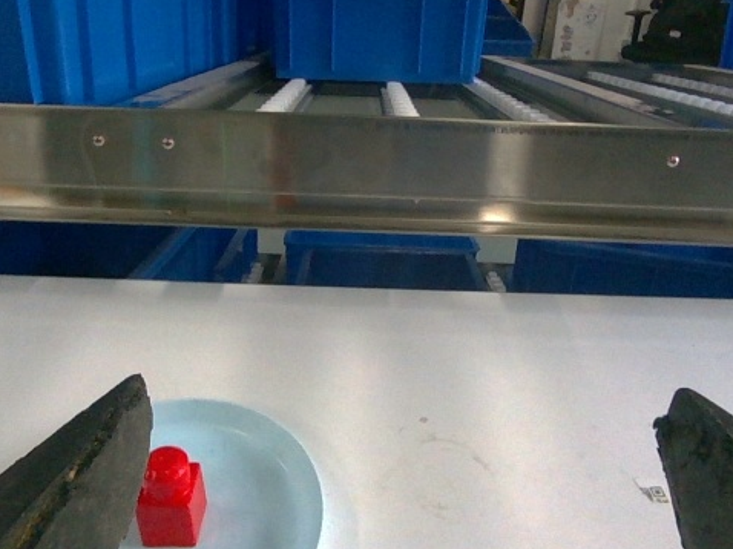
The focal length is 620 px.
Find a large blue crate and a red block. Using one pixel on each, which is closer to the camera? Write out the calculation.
Large blue crate: pixel (338, 25), depth ≈ 94.7 cm
Red block: pixel (172, 505), depth ≈ 33.6 cm
Compare the depths: 33.6 < 94.7
Closer: red block
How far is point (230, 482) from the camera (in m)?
0.395
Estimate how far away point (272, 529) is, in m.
0.366
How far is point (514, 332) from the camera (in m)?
0.555
